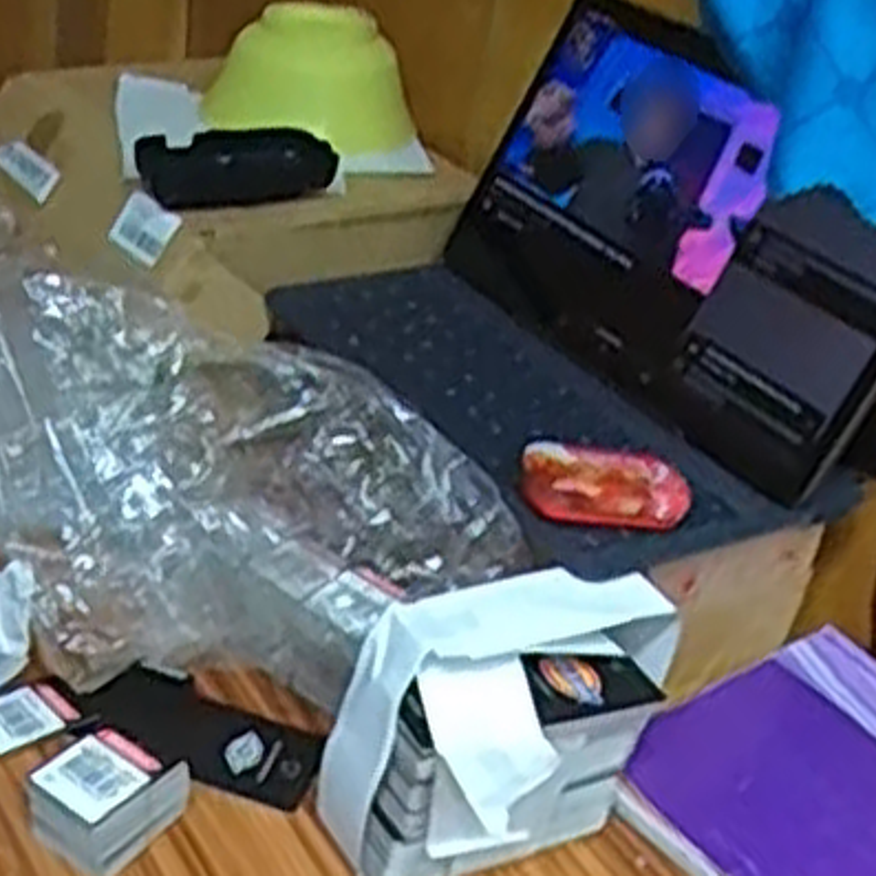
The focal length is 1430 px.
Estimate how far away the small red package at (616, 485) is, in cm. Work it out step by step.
Edges: (520, 478), (691, 500)
Physical span ≈ 7.3 cm
Span in the image = sqrt((691 - 520)^2 + (500 - 478)^2) = 172 px
Distance = focal length * physical span / span in the image = 1430 * 7.3 / 172 = 60.7 cm
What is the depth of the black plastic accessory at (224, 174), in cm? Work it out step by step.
Edges: (138, 174), (339, 160)
Physical span ≈ 11.2 cm
Span in the image = sqrt((339 - 138)^2 + (174 - 160)^2) = 201 px
Distance = focal length * physical span / span in the image = 1430 * 11.2 / 201 = 79.7 cm
